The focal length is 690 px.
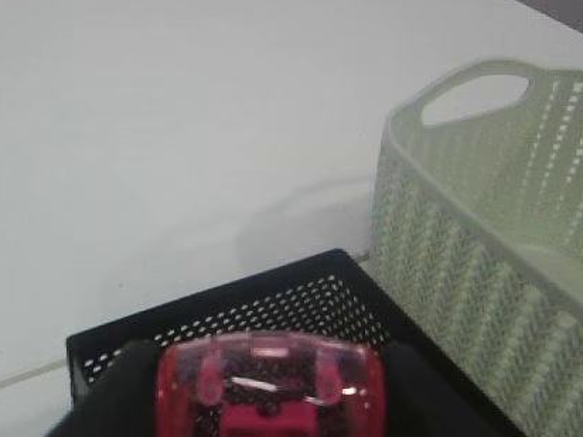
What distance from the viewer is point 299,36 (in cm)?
54.2

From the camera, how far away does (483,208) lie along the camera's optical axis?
34.7 centimetres

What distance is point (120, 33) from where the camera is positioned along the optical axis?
19.75 inches

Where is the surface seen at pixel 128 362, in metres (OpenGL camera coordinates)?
(-0.026, -0.023, -0.108)

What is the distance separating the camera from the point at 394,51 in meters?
0.543

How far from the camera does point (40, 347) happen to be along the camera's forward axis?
0.268m

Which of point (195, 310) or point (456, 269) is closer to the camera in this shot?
point (195, 310)

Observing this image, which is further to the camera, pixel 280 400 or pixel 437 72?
pixel 437 72

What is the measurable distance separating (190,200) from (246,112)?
0.335ft

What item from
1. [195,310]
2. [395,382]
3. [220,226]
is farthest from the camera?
[220,226]

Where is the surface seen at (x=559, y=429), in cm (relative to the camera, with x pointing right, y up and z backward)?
(8.0, -6.3, -21.6)

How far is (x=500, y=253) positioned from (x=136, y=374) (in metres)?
0.140

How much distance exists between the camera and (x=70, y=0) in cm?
53.4

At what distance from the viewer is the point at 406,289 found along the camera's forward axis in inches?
10.48

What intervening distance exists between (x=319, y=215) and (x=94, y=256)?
117 millimetres

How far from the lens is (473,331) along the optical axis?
236 millimetres

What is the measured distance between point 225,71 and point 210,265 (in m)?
0.200

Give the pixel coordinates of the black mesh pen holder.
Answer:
(228,311)
